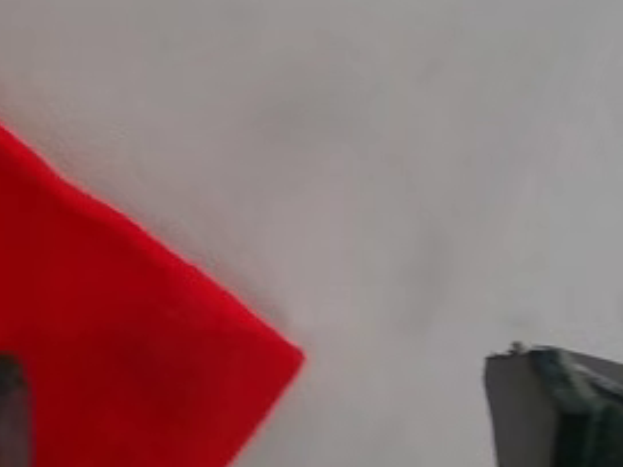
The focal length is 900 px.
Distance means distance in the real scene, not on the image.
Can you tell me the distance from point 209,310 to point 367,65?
0.037 metres

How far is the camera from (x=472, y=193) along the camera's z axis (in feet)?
0.394

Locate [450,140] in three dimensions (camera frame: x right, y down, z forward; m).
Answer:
(0.017, -0.012, 0.119)

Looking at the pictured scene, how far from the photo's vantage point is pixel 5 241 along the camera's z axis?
10.4cm

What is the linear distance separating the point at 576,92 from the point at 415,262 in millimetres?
31

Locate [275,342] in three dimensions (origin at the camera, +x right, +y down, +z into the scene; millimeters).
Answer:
(-5, 14, 113)

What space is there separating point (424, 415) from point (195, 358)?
0.031 metres

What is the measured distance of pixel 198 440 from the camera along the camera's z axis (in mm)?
112

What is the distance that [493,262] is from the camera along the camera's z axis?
121 mm

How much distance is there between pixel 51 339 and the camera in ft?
0.356

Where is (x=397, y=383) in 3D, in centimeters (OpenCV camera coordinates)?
(1.1, 1.9, 11.7)

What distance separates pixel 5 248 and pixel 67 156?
0.044 feet

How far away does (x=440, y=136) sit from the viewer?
11.9 centimetres

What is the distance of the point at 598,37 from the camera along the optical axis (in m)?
0.125

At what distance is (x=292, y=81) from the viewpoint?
11.3 centimetres

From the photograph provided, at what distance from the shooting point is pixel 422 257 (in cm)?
11.8

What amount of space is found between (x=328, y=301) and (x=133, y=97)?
35 millimetres
